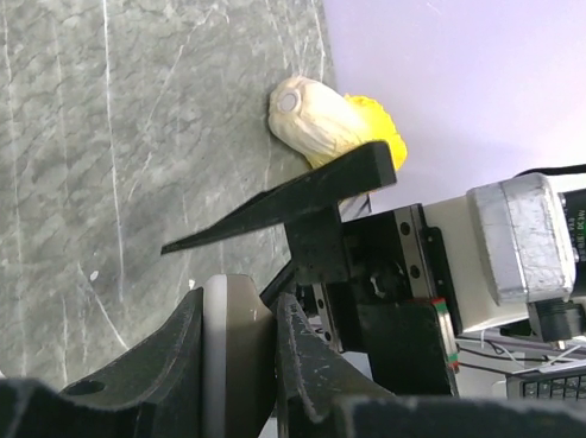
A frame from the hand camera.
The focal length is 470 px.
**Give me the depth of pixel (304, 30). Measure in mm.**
626 mm

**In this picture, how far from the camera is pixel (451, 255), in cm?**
20.9 cm

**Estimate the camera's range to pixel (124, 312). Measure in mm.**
343 mm

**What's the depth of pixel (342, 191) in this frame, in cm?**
21.0 cm

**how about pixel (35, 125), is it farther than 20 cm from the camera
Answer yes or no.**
yes

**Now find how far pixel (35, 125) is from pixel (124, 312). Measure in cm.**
14.6 cm

